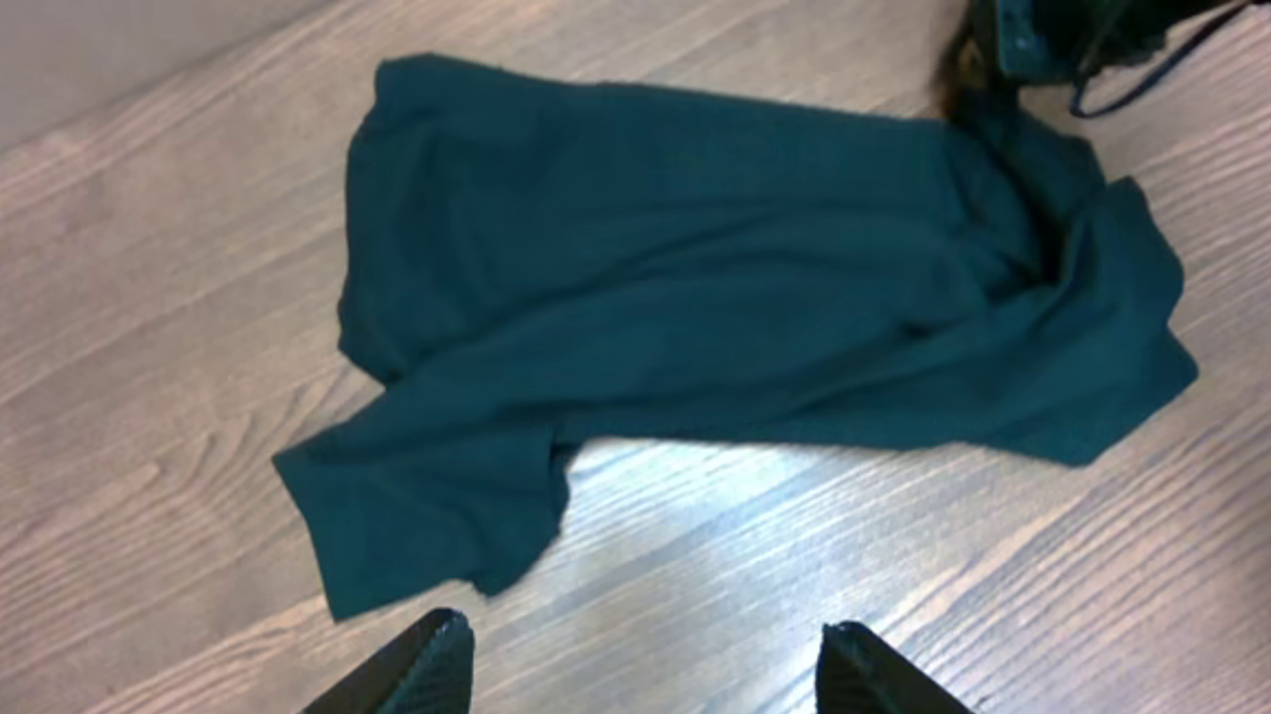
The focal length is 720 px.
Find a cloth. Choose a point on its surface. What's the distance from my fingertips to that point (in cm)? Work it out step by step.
Where the fingertips would meet: pixel (644, 647), depth ≈ 9.5 cm
Cloth: pixel (660, 263), depth ≈ 45.6 cm
Ahead = object depth − fingertip depth = 45.6 − 9.5 = 36.1 cm
Right of the fingertips ≈ 0.7 cm
Down from the fingertips ≈ -11.8 cm
Total distance = √(ahead² + right² + down²) = √(36.1² + 0.7² + (-11.8)²) = 38.0 cm
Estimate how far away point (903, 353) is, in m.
0.43
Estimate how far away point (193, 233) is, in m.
0.48
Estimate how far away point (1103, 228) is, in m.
0.42
